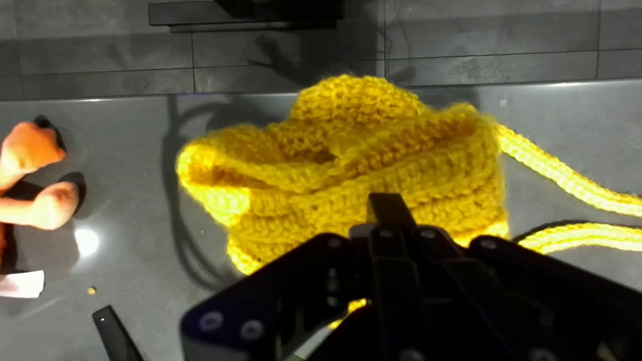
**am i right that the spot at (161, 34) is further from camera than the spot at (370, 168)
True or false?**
True.

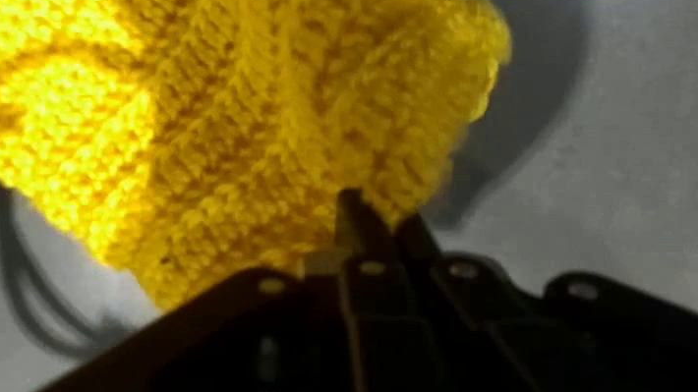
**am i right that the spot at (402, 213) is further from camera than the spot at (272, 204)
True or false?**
False.

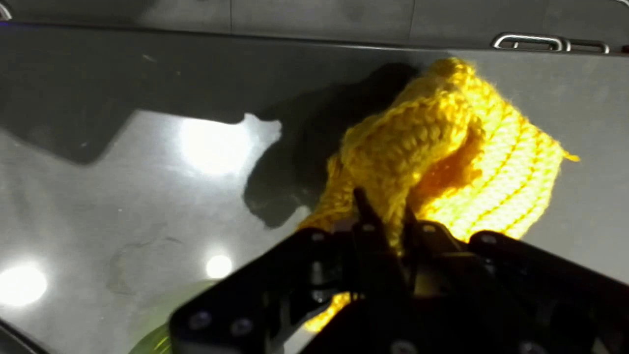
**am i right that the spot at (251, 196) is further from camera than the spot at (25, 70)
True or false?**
True.

